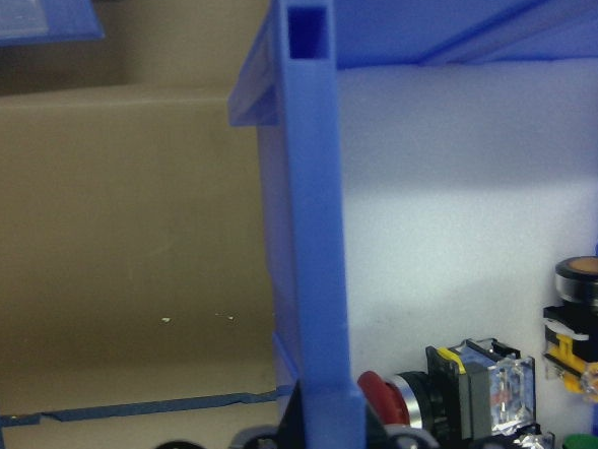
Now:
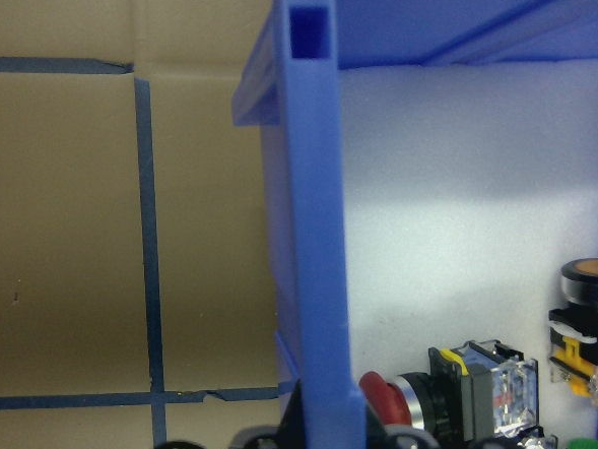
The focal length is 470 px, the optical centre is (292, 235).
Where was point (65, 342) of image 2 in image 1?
out of view
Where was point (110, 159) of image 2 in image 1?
out of view
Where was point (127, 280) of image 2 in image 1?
out of view
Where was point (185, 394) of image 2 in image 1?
[20, 417]
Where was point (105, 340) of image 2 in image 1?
out of view
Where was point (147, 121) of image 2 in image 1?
out of view
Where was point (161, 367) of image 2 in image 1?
out of view
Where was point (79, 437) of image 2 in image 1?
out of view
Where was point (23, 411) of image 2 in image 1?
out of view
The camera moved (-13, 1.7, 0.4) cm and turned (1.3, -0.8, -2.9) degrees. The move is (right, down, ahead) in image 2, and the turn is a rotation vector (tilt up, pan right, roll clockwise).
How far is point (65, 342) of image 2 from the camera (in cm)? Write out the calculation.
In image 1: out of view, so can't triangulate
Estimated depth ≈ 34.3 cm
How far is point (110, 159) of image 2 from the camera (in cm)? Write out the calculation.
In image 1: out of view, so can't triangulate
Estimated depth ≈ 32.5 cm
